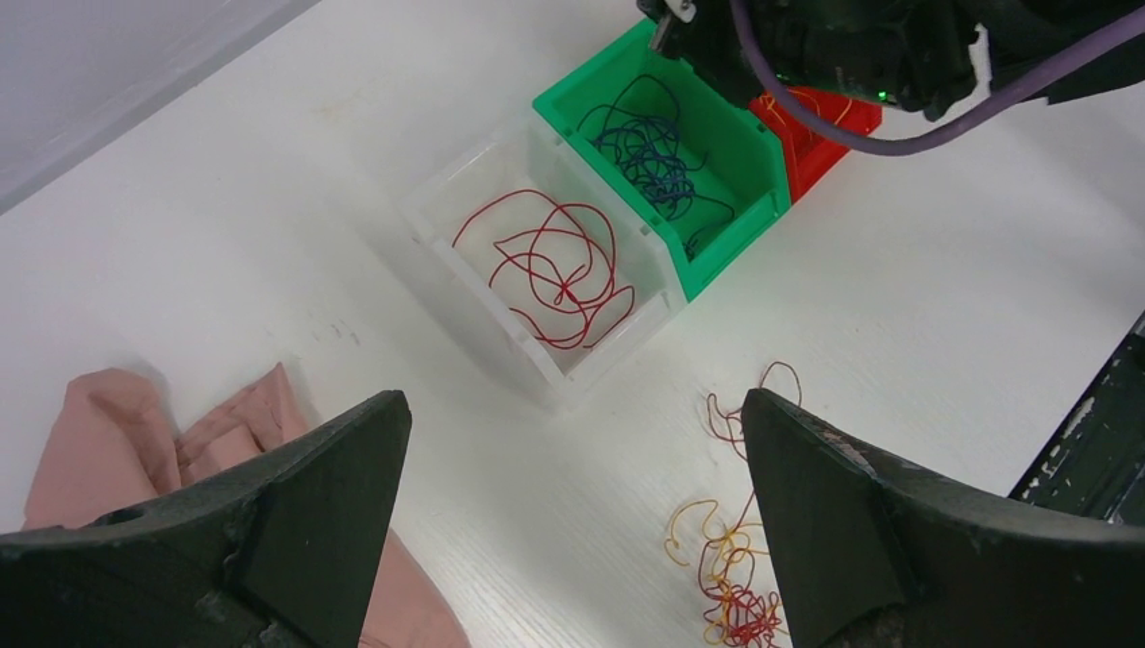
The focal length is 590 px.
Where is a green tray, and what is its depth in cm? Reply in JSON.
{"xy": [741, 176], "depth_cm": 46.7}
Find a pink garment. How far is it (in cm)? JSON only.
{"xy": [116, 462], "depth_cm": 35.6}
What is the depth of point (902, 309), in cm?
48.6
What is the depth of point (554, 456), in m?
0.43
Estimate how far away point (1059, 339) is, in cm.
49.3
